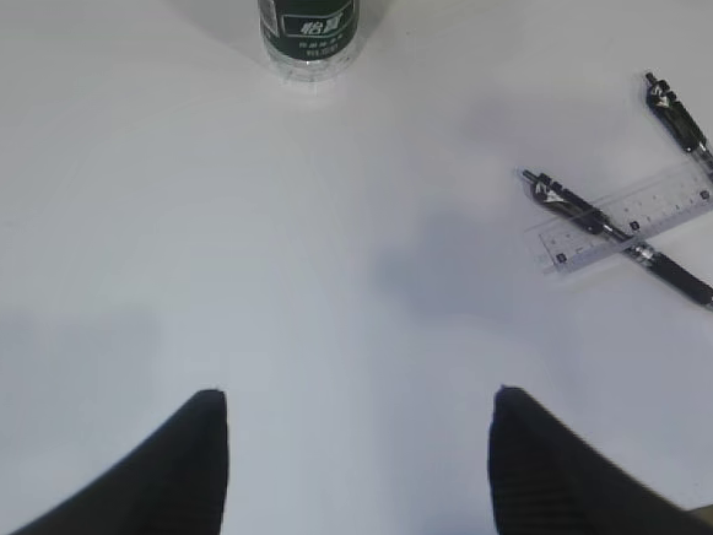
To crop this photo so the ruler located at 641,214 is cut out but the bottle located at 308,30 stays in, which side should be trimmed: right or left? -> Right.
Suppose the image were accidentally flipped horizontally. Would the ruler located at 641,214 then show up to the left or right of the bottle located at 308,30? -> Left.
